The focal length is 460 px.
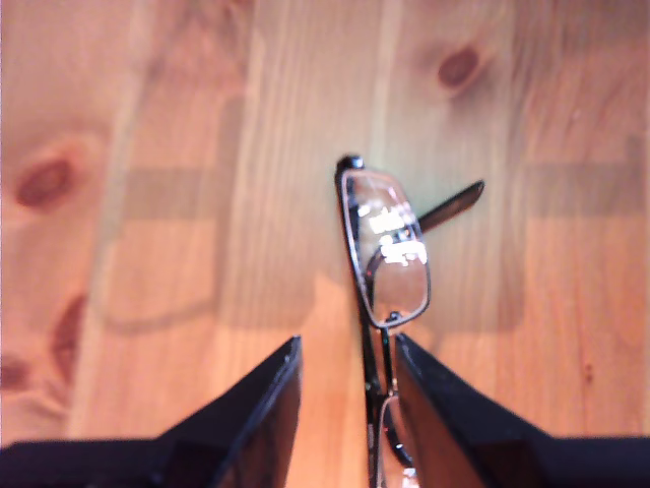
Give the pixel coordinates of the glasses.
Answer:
(386, 259)

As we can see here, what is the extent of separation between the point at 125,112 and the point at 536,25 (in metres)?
0.151

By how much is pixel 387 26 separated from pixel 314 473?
156 mm

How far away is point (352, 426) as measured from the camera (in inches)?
5.95

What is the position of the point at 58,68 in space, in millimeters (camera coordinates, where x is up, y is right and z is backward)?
(68, -102, -172)

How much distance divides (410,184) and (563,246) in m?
0.054

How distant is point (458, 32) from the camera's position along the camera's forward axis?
0.540 ft

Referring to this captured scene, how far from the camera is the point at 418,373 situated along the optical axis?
10.5 centimetres

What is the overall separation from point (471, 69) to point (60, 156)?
0.151m

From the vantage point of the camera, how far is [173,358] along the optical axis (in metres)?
0.157

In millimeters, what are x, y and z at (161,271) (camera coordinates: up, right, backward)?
(-8, -60, -161)

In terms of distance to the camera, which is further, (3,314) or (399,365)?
(3,314)

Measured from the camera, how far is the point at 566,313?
0.151 meters

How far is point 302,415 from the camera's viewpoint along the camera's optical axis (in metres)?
0.153

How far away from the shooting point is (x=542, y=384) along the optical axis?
0.149m

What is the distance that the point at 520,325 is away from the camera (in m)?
0.152
